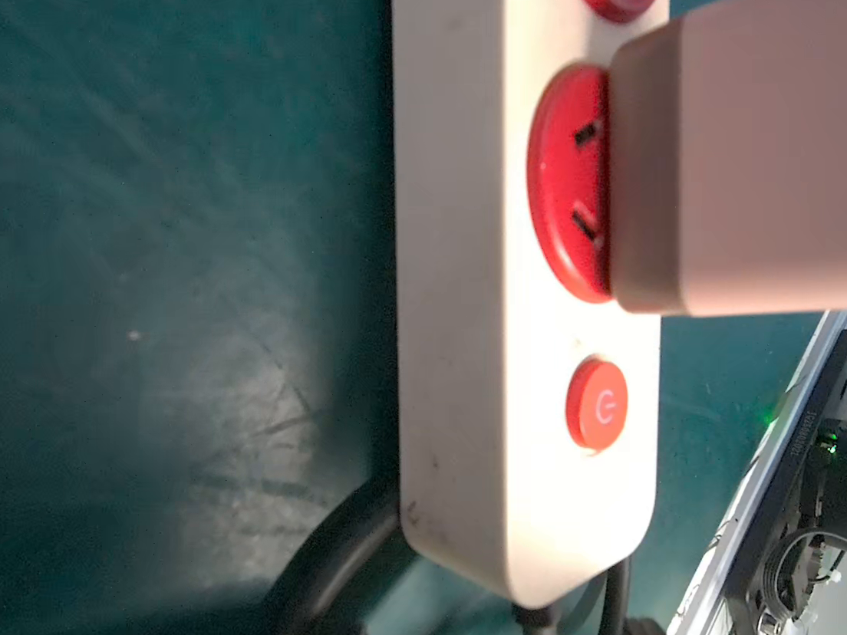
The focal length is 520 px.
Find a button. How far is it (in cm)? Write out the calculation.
Location: (595, 389)
Edge pixels: (594, 450), (599, 360)
Span in pixels = √((599 − 594)² + (450 − 360)²) = 90 px
Actual span ≈ 1.5 cm
Depth = focal length × actual span / span in pixels = 520 × 1.5 / 90 = 8.7 cm
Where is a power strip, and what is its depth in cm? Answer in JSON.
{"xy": [529, 366], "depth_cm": 8.0}
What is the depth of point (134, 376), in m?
0.07
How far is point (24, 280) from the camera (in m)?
0.06
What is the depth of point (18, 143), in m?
0.06
